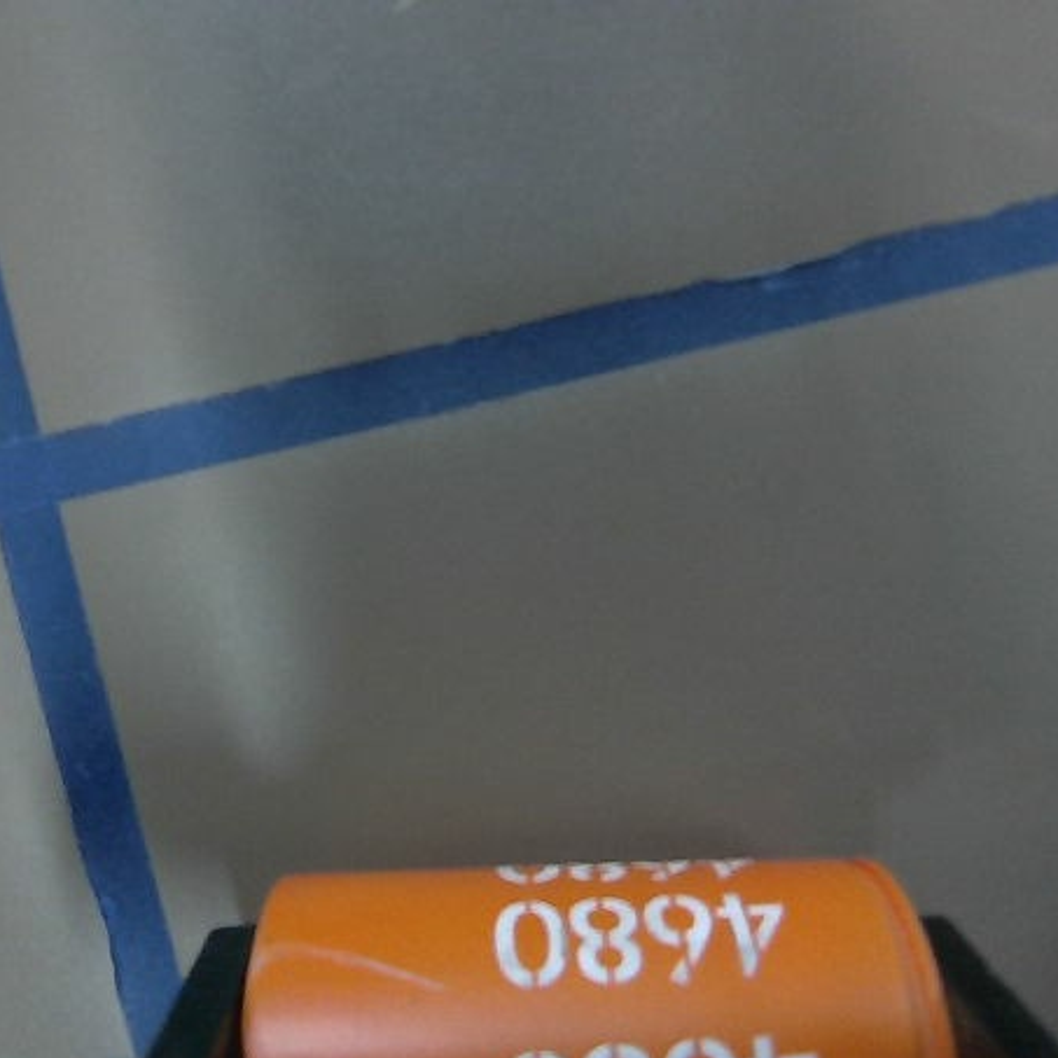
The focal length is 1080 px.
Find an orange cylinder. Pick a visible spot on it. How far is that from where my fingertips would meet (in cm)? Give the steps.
Where the fingertips would meet: pixel (571, 953), depth: about 16.0 cm
Orange cylinder: pixel (655, 991), depth: about 12.2 cm
Ahead = object depth - fingertip depth = 12.2 - 16.0 = -3.8 cm
Right of the fingertips: about 0.7 cm
Down from the fingertips: about -0.9 cm
Total distance = sqrt(ahead^2 + right^2 + down^2) = sqrt((-3.8)^2 + 0.7^2 + (-0.9)^2) = 4.0 cm
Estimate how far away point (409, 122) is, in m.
0.158
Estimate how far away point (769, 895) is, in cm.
13.2
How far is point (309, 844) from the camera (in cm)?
16.4
